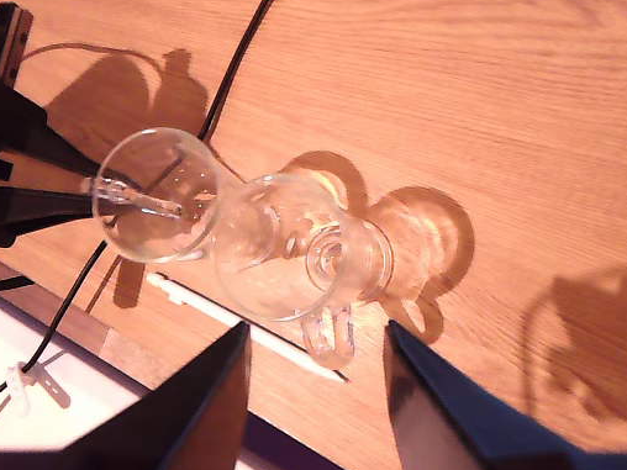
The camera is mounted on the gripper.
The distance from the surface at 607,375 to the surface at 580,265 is 5.6cm.
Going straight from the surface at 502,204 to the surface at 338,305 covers 11.0cm.
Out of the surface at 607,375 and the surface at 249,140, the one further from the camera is the surface at 249,140.
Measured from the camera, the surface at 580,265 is 29.8cm away.
